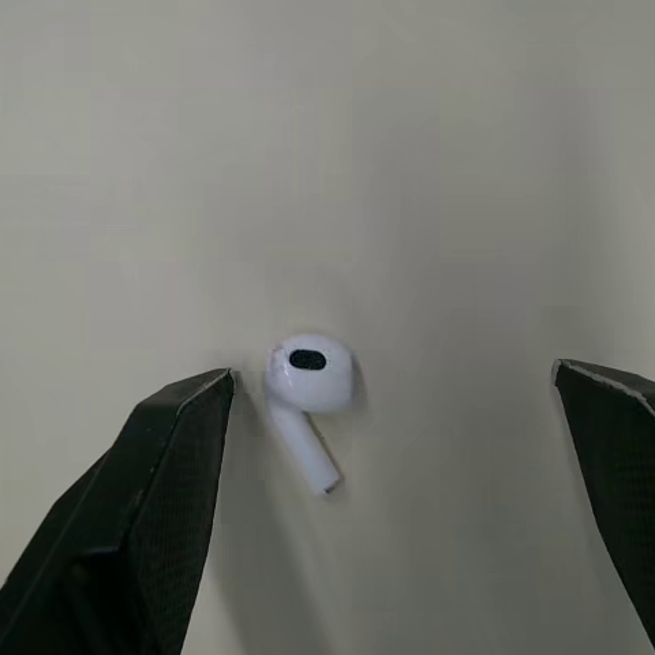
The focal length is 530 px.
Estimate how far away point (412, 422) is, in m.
0.103
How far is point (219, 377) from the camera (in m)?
0.091
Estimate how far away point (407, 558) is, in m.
0.106
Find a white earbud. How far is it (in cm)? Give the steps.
Position in the image: (307, 375)
Edge pixels: (309, 335), (309, 485)
Span in pixels = 485 − 335 = 150 px
Real span ≈ 2.9 cm
Distance from the camera = focal length × real span / span in pixels = 530 × 2.9 / 150 = 10.2 cm
